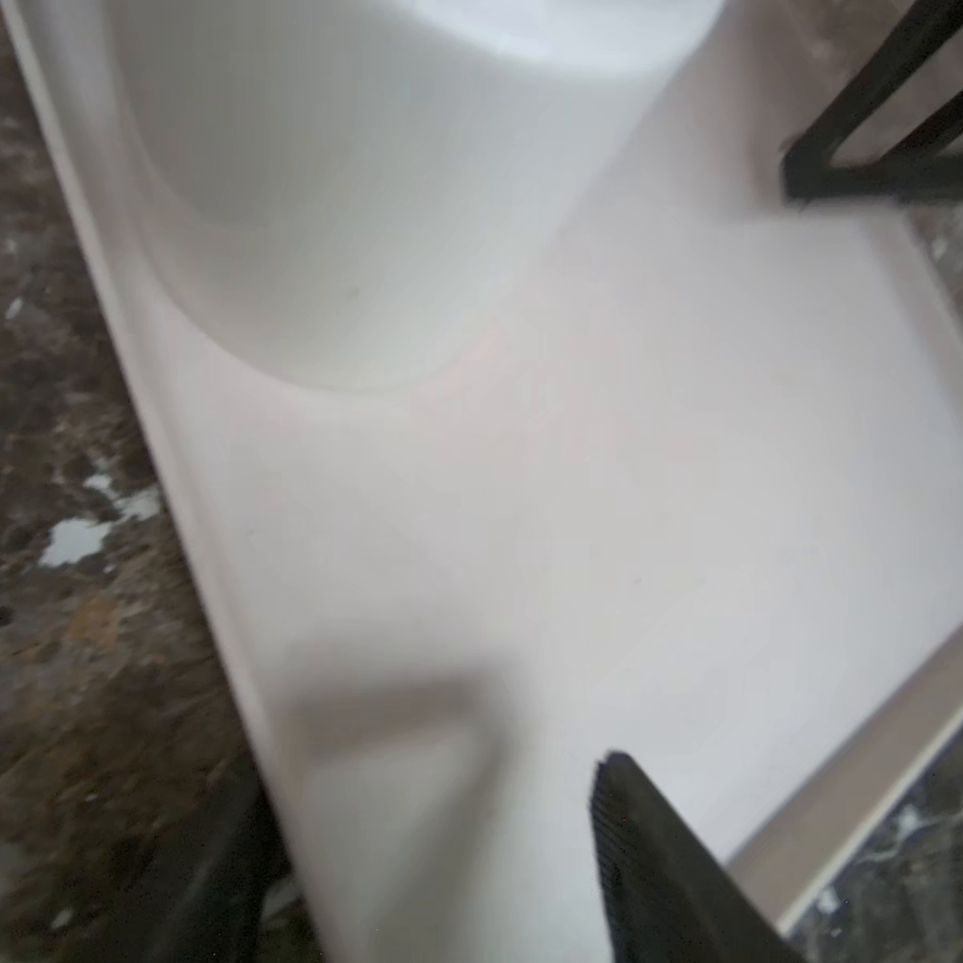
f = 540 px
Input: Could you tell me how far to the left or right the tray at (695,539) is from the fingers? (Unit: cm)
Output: It's 7.3 centimeters right.
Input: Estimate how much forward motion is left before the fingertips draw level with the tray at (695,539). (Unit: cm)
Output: About 6.1 centimeters along the axis.
